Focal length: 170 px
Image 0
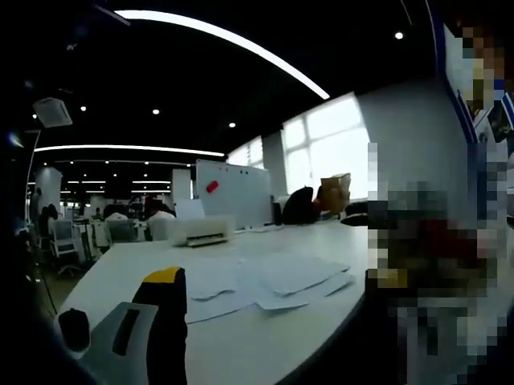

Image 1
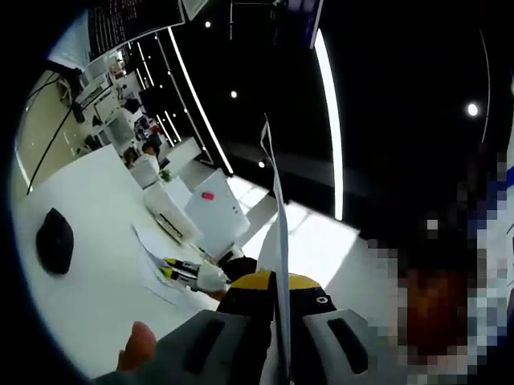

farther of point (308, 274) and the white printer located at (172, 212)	Point (308, 274).
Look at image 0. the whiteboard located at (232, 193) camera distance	1.54 m.
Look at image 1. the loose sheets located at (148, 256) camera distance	0.37 m.
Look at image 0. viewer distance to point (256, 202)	1.76 m.
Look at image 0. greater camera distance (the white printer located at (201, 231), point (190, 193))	Point (190, 193).
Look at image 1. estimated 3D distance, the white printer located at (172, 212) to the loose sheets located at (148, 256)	0.55 m.
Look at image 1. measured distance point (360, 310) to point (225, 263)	2.11 m.
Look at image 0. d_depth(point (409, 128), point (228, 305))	1.45 m.
